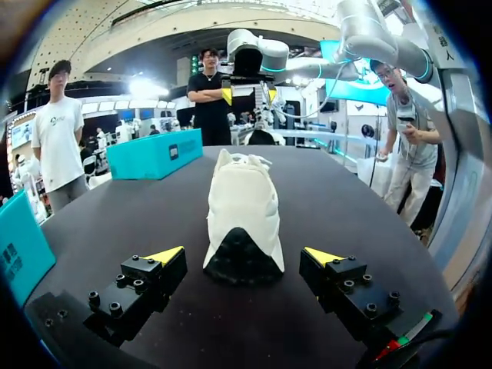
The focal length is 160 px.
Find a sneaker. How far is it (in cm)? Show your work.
Position in the image: (244, 257)
Opposite edges: (208, 215), (279, 221)
Apparent span = √((279 - 208)² + (221 - 215)²) = 71 px
Real span ≈ 6.4 cm
Depth = focal length × real span / apparent span = 160 × 6.4 / 71 = 14.4 cm
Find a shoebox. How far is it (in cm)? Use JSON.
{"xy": [152, 157], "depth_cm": 45.1}
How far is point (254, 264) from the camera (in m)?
0.140
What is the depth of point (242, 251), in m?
0.130
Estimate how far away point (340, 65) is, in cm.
45.1
